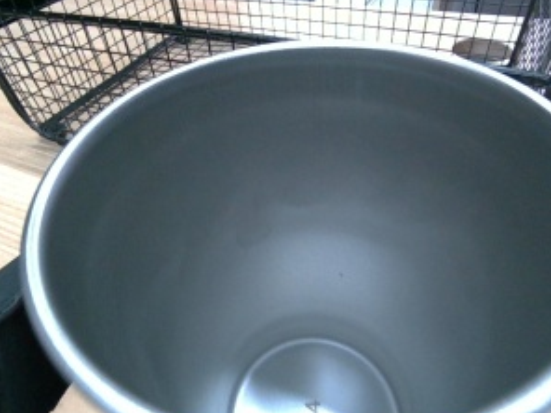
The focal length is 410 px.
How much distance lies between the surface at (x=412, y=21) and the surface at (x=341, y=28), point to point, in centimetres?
7.5 cm
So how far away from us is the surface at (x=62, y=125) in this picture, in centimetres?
32.0 cm
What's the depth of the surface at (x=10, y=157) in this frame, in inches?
12.2 in
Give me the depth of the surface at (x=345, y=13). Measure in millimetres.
466 mm
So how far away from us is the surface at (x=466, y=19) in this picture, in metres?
0.413 m
